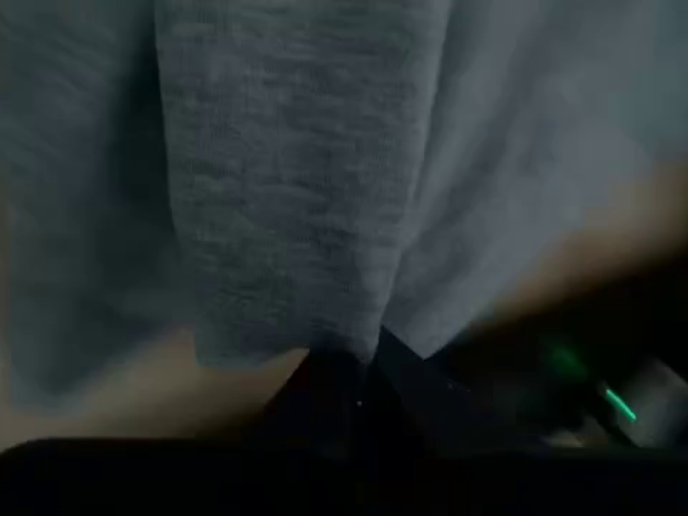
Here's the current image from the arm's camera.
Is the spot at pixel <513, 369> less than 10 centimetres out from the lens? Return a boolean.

False

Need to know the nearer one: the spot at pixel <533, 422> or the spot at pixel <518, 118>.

The spot at pixel <518, 118>.

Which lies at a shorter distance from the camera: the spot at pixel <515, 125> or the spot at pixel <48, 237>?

The spot at pixel <48, 237>.

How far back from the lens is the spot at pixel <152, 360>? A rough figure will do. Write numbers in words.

Twelve centimetres.

